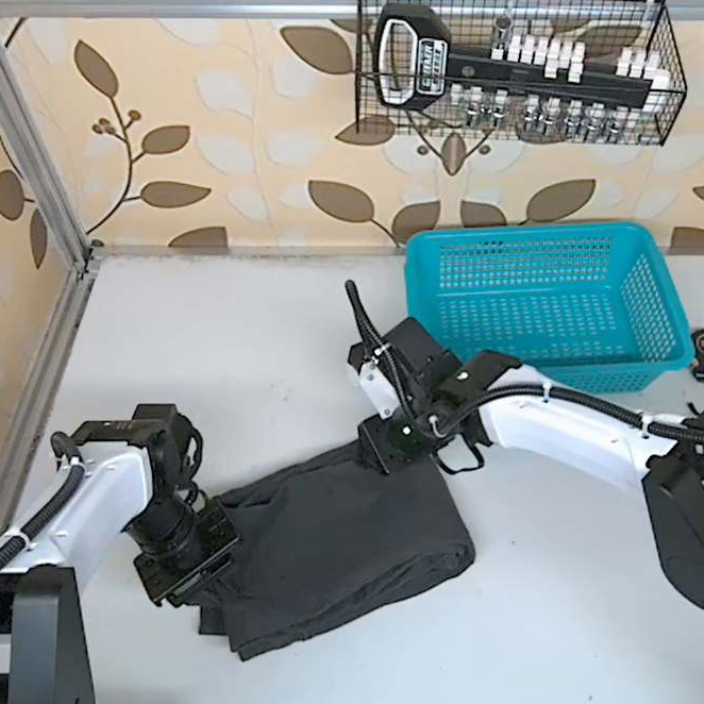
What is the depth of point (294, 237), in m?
1.241
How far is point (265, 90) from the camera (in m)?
1.038
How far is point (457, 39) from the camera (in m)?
0.861
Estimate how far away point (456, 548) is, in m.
0.851
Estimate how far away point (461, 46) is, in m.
0.861
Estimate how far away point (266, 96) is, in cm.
104.3
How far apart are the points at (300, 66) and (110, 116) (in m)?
0.282
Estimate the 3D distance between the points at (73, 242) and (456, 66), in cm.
70.3
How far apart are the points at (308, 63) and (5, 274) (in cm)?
50.4
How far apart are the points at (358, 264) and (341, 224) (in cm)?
6.7
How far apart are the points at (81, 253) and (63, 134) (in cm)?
21.8
